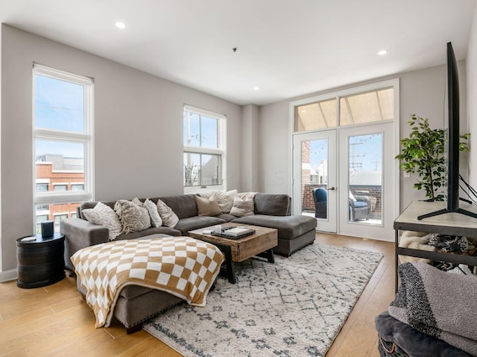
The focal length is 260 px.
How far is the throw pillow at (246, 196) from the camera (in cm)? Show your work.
Edge pixels: (236, 195), (256, 193)
True size ~ 36.5 cm
Size in pixels = sqrt((256 - 236)**2 + (195 - 193)**2) = 20 px
Depth = focal length * true size / size in pixels = 260 * 36.5 / 20 = 474.5 cm
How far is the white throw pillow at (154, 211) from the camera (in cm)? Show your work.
Edge pixels: (147, 198), (158, 227)
True size ~ 40.8 cm
Size in pixels = sqrt((158 - 147)**2 + (227 - 198)**2) = 31 px
Depth = focal length * true size / size in pixels = 260 * 40.8 / 31 = 342.2 cm
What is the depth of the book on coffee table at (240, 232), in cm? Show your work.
Edge pixels: (224, 236), (251, 229)
True size ~ 31.6 cm
Size in pixels = sqrt((251 - 224)**2 + (236 - 229)**2) = 28 px
Depth = focal length * true size / size in pixels = 260 * 31.6 / 28 = 293.4 cm
